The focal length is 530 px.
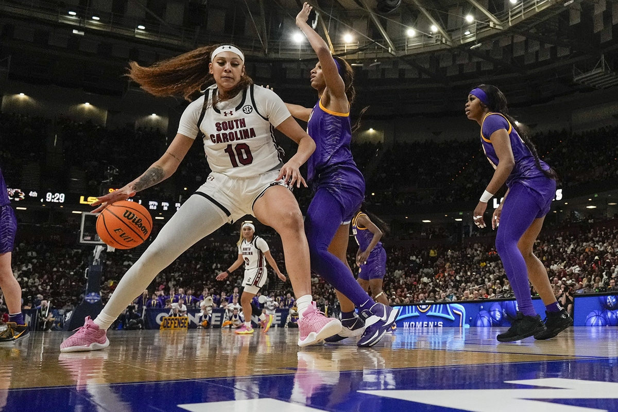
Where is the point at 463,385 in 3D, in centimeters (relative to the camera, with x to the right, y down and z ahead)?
(42, 49, 145)

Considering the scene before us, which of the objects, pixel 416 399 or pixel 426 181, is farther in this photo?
pixel 426 181

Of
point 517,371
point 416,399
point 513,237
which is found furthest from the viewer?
point 513,237

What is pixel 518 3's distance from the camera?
17609 mm

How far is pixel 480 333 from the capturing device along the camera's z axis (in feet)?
20.6

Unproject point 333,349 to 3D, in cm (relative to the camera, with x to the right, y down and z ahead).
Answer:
(15, 85, 314)

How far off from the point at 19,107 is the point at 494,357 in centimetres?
2887

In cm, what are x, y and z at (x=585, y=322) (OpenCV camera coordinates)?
(582, 244, 1115)

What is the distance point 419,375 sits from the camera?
1.73 meters

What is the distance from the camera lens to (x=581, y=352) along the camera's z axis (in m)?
2.73

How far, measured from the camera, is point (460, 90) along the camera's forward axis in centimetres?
2602

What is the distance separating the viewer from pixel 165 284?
76.7 feet

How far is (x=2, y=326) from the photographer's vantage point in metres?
4.84

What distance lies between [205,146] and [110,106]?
88.3ft

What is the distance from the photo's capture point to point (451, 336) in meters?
5.77

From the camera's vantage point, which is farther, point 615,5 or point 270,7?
point 270,7

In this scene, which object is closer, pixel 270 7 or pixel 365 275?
pixel 365 275

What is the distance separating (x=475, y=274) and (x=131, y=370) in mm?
19662

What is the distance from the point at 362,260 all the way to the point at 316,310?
8.57 ft

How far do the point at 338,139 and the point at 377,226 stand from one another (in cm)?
306

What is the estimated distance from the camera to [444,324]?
13.7 metres

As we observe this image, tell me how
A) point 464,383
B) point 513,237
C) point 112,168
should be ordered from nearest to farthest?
point 464,383 → point 513,237 → point 112,168

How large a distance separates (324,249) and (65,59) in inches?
981
